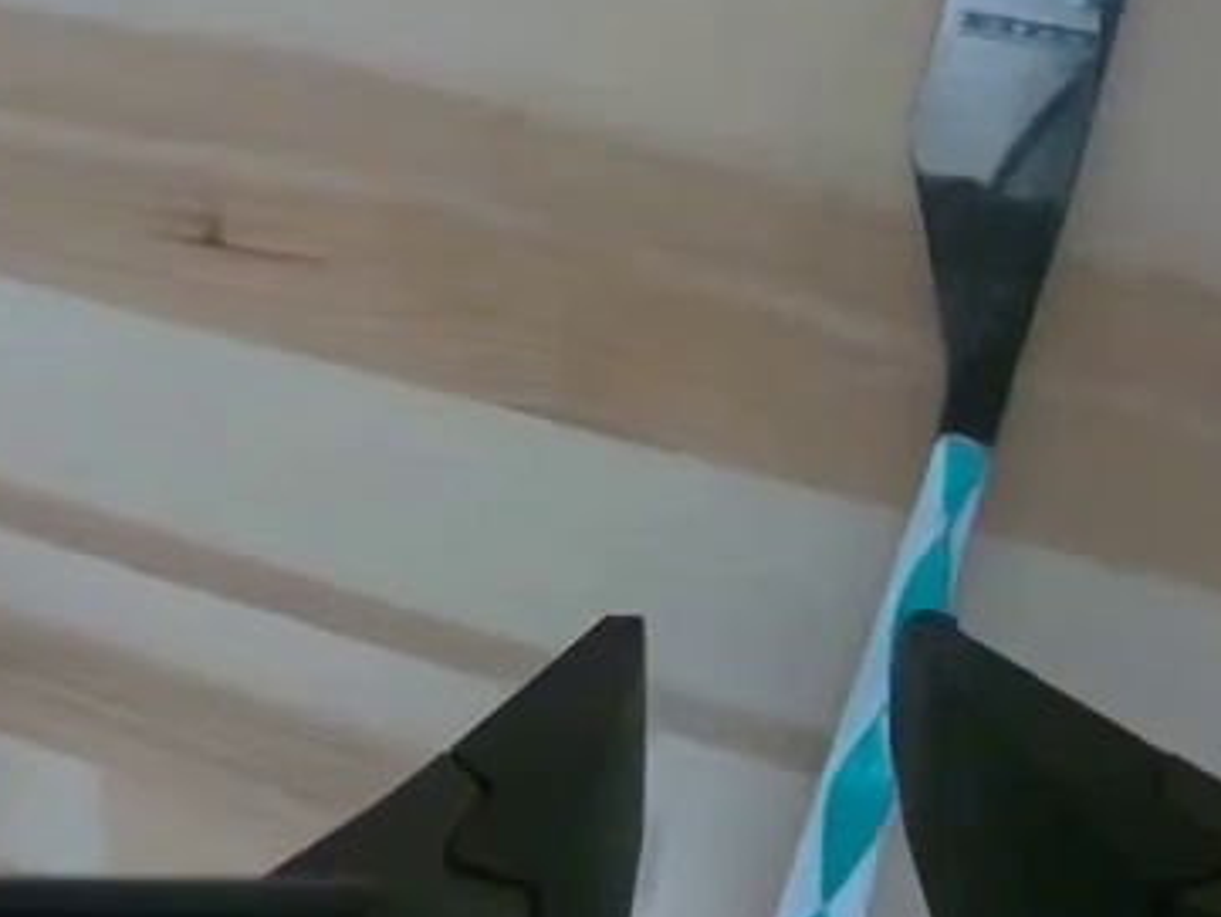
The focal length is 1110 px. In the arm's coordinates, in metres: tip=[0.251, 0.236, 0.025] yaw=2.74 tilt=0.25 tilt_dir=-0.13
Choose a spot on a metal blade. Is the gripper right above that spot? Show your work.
Metal blade: at (1012, 55)
Where the gripper would land: (824, 477)
Offset right in the image ~ 0.018 m
Offset up in the image ~ 0.053 m
Image right, in the arm's axes = (cos(yaw), sin(yaw)) = (cos(2.74), sin(2.74)) = (-0.920, 0.391)
Image up, in the arm's axes = (-sin(yaw), cos(yaw)) = (-0.391, -0.920)
Move = offset right * image right + offset up * image up = 0.018 * (-0.920, 0.391) + 0.053 * (-0.391, -0.920) = (-0.037, -0.042) m
New position = tip + move = (0.251, 0.236) + (-0.037, -0.042) = (0.214, 0.194) m
Length of the move = sqrt((-0.037)**2 + (-0.042)**2) = 0.056 m
Lined up (within 0.02 m)? 0.056 >= 0.02, so no
